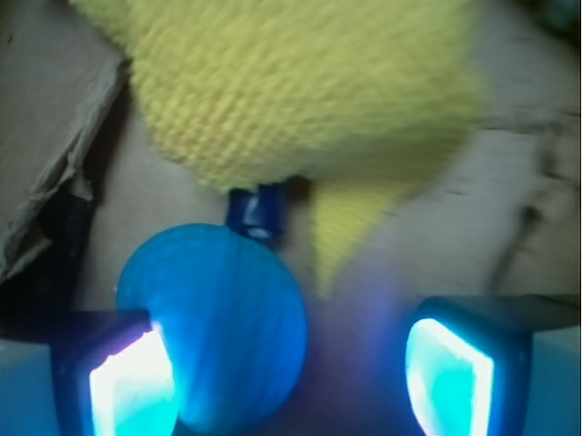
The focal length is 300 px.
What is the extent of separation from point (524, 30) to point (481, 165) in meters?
0.04

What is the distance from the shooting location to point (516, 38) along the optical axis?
76 millimetres

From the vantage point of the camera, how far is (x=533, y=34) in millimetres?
75

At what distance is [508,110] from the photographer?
0.257 feet

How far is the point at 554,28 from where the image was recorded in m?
0.07

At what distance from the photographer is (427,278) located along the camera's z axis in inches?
3.18

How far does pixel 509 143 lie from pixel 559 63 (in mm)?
28

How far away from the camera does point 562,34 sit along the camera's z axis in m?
0.07

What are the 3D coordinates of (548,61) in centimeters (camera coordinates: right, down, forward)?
(7.7, -4.6, 7.4)

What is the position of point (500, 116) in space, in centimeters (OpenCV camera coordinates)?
(6.3, -2.9, 7.9)

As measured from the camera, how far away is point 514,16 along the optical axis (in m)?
0.08

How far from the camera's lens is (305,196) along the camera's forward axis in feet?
0.29

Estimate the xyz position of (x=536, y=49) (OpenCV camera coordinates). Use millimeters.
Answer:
(74, -49, 75)

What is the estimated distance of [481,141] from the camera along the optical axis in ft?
0.26
